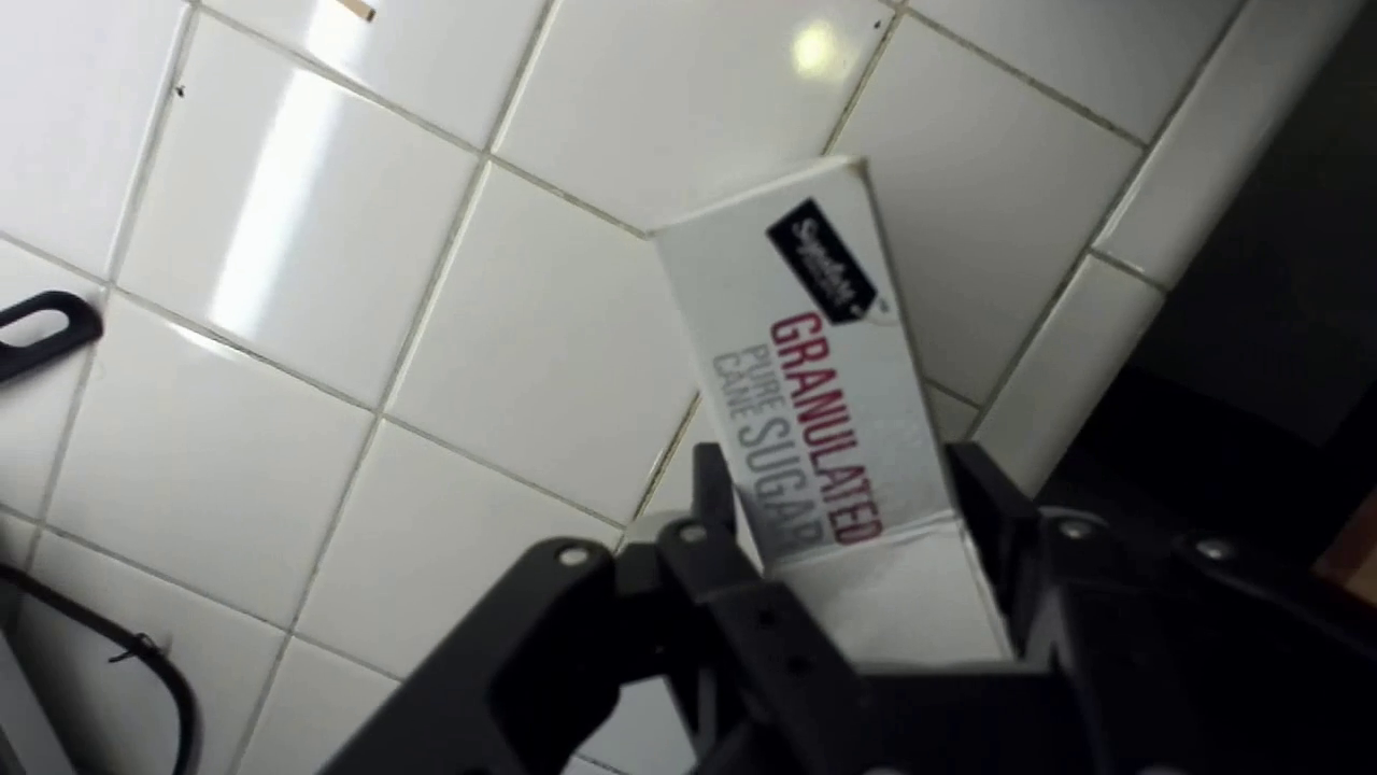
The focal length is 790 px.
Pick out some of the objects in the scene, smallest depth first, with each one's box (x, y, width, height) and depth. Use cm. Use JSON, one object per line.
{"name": "black utensil handle", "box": [0, 291, 103, 91], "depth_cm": 30.6}
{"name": "black cable", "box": [0, 564, 200, 211], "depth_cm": 33.6}

